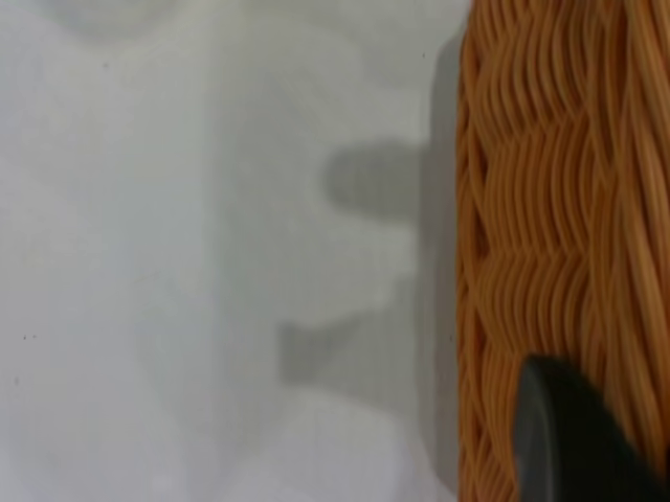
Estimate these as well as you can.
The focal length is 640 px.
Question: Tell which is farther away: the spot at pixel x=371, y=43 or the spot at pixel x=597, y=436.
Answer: The spot at pixel x=371, y=43

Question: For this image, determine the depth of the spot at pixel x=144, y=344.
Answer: 27.8 centimeters

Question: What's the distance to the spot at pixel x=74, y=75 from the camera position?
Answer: 27.8 centimeters

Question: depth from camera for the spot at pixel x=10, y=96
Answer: 27.8 centimeters

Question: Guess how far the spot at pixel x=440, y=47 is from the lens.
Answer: 26.1 centimeters

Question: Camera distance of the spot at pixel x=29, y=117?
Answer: 27.9 centimeters

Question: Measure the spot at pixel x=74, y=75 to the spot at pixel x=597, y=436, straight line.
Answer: 25.9 centimeters

